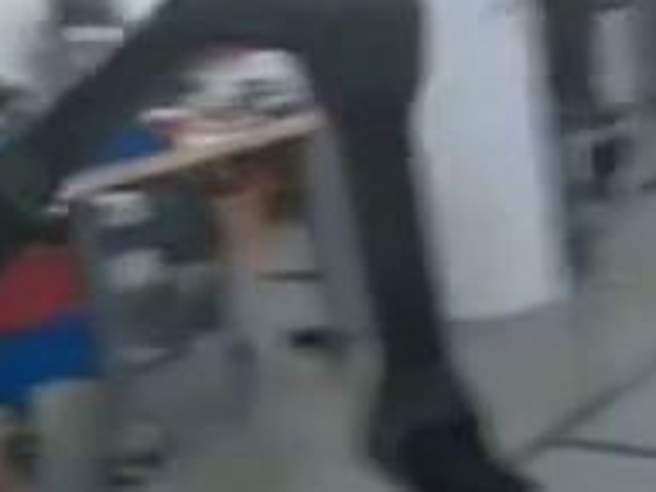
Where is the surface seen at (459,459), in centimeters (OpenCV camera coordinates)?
(7.6, 12.7, 66.1)

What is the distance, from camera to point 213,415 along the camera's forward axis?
13.486ft

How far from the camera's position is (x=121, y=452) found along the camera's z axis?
355.0cm

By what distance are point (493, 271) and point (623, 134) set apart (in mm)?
1050

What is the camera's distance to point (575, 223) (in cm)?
510.2

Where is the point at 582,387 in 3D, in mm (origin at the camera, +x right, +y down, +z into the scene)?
(795, 459, 3635)

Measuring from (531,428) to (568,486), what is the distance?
423mm

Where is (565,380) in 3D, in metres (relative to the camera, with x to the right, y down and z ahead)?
(0.762, 0.450, 3.736)

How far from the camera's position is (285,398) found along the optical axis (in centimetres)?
417.0

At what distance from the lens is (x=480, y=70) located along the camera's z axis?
4428 mm

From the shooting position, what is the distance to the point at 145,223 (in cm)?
394.5

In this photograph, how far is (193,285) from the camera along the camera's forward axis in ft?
13.28

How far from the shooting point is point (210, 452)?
3683 mm

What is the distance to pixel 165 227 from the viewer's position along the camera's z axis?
398.6cm
